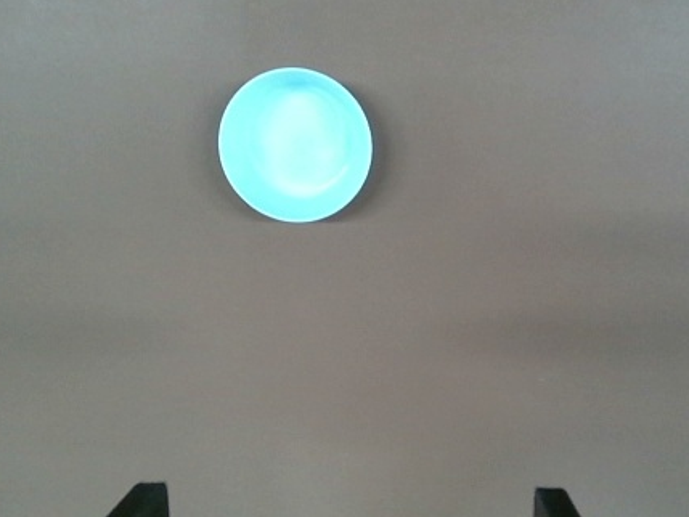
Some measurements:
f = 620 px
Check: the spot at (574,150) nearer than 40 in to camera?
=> Yes
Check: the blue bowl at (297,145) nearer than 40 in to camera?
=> Yes
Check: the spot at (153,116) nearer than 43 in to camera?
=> Yes
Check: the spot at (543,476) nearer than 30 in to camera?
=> Yes
